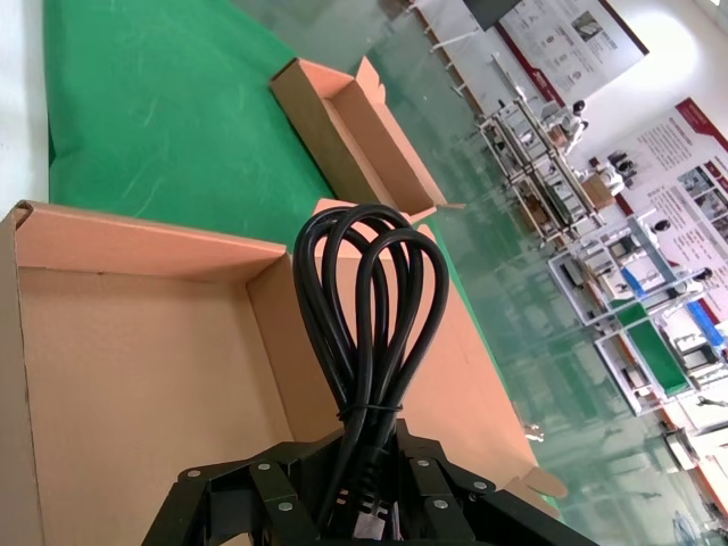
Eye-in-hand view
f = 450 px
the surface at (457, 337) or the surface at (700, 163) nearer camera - The surface at (457, 337)
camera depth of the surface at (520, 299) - 3.59 m
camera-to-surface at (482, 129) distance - 6.01 m
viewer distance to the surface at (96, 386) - 0.23 m
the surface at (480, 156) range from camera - 5.39 m
